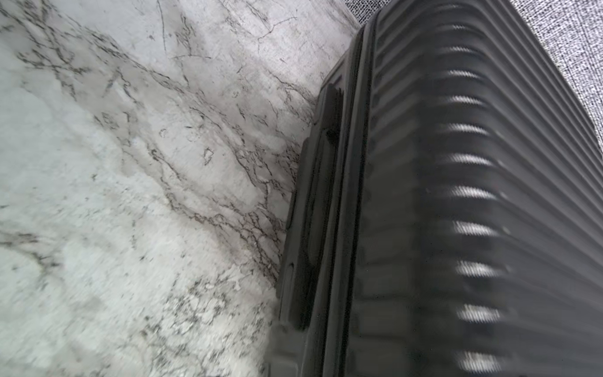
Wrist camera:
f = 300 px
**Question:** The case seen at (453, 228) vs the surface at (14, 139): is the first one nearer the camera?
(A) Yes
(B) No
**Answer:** A

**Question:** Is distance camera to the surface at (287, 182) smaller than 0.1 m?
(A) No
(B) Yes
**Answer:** A

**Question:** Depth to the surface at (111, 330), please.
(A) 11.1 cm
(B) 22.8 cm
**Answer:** B

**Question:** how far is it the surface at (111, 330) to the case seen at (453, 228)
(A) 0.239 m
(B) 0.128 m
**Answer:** A

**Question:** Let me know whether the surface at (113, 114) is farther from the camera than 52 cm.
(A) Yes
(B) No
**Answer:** B

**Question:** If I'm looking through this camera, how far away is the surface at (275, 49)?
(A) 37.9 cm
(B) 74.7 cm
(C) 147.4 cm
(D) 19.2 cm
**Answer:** A

